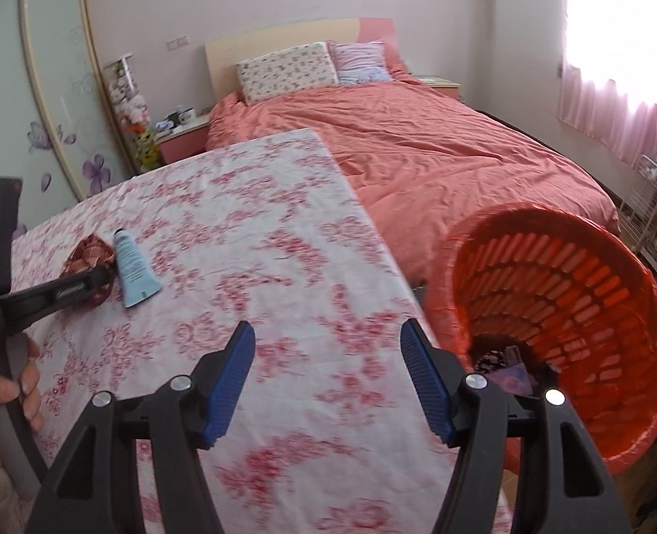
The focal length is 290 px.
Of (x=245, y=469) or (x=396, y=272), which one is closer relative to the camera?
(x=245, y=469)

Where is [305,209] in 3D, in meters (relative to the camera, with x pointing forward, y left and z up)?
(0.269, 0.021, 0.054)

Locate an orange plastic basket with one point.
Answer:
(612, 278)

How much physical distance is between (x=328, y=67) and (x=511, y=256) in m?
1.991

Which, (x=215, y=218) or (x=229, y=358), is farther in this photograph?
(x=215, y=218)

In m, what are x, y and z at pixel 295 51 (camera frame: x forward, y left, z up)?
(1.611, 0.233, 1.510)

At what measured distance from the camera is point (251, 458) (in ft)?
0.402

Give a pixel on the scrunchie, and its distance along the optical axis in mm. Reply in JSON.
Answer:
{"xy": [86, 252], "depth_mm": 215}

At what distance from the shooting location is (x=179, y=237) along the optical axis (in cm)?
26.2

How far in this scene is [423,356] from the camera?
9.2cm

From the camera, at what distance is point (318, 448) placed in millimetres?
125

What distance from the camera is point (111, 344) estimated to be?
176 mm

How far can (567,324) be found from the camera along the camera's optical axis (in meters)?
0.284

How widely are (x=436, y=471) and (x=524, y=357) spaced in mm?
347

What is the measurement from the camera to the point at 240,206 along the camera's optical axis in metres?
0.286

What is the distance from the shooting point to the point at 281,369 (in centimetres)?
16.0

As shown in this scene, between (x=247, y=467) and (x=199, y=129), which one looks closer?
(x=247, y=467)

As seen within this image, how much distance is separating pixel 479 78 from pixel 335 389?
130.34 inches

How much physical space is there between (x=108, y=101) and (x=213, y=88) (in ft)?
2.967
